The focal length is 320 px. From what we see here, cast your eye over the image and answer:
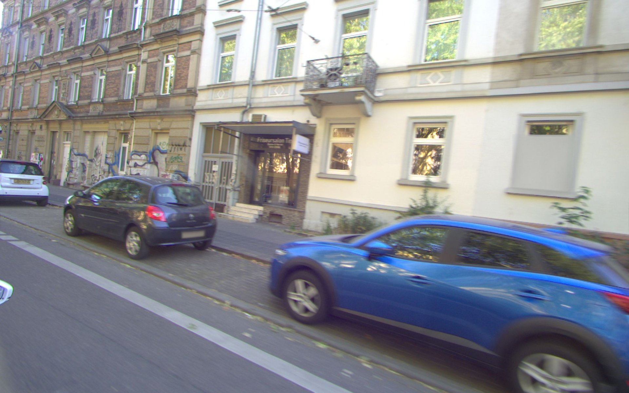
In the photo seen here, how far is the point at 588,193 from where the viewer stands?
690 centimetres

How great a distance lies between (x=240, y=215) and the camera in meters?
12.3

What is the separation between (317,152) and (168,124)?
8.50 metres

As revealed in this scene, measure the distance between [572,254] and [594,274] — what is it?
0.21 m

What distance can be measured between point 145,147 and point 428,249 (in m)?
16.0

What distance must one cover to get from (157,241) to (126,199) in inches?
51.3

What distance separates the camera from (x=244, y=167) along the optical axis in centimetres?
1315

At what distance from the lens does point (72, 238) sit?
729cm

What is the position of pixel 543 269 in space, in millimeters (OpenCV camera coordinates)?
(2025, 552, 2881)

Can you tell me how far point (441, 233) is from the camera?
3454mm

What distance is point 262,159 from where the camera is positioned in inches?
566

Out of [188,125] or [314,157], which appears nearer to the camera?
[314,157]

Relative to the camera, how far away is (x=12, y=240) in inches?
258

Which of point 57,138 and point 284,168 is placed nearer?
point 284,168

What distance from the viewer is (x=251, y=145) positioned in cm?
1306

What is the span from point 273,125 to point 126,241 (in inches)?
238

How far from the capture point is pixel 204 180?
14606mm

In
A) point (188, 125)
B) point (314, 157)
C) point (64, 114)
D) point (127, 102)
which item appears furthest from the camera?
point (64, 114)

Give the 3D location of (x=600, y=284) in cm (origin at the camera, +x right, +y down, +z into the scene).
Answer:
(236, 63, 269)

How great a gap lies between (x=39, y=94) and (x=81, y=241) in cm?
2468

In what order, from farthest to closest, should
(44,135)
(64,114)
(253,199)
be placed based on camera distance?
1. (44,135)
2. (64,114)
3. (253,199)

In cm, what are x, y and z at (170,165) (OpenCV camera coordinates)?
(-695, -185, 1541)
